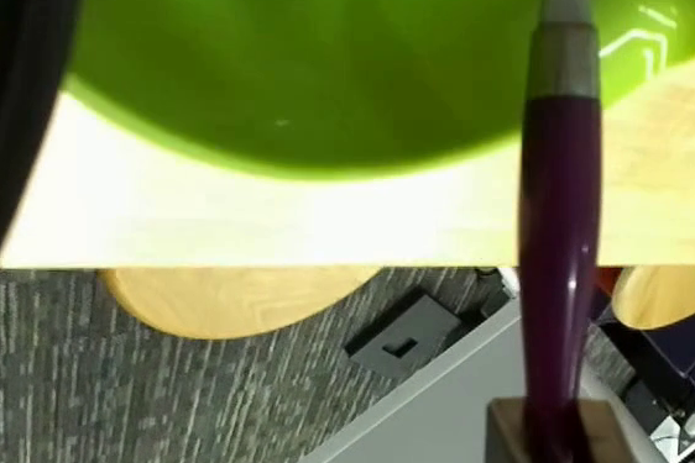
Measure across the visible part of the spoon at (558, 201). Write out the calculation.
Physical size ≈ 1.3 cm
Endpoints: (520, 201), (600, 203)
Size in pixels = √((600 - 520)² + (203 - 201)²) = 80 px
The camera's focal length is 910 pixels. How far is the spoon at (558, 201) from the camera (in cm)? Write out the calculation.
Distance from the camera = focal length · physical size / size in pixels = 910 · 1.3 / 80 = 14.8 cm
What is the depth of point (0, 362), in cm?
171.3
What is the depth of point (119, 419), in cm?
204.4
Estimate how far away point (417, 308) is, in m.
2.24
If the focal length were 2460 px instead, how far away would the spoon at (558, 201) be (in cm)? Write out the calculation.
Distance from the camera = focal length · physical size / size in pixels = 2460 · 1.3 / 80 = 40.0 cm
